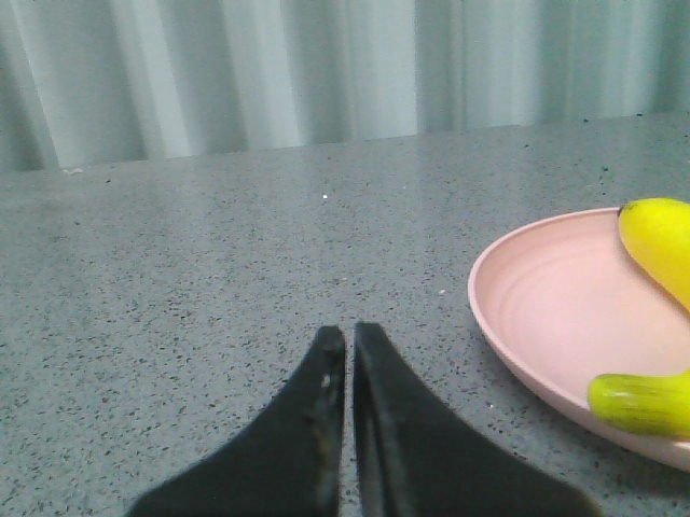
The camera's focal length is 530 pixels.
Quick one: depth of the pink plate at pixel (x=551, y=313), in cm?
28.0 cm
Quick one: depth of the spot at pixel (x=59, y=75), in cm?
67.5 cm
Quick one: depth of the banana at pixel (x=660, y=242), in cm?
27.8 cm
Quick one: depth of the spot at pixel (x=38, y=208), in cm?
54.5 cm
